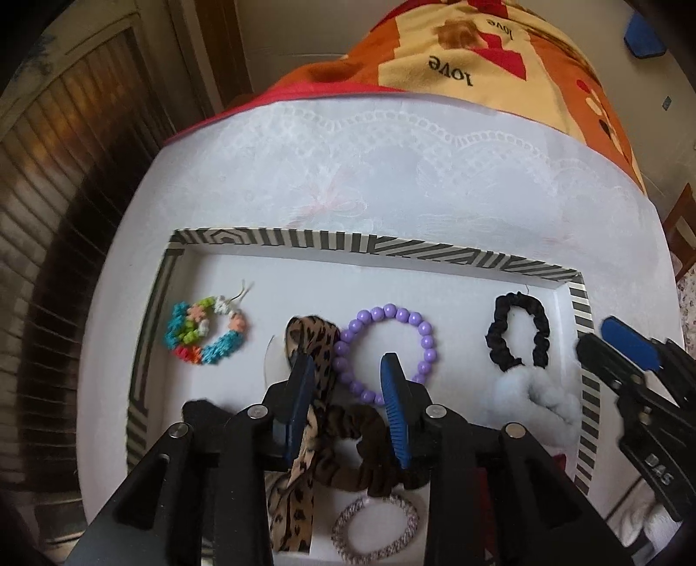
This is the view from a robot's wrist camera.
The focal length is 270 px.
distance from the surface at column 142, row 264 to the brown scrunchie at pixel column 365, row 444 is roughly 228 mm
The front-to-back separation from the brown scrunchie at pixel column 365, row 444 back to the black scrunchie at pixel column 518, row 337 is 47 mm.
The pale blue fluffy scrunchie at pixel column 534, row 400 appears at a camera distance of 118 mm.
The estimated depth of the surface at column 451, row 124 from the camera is 194 mm.
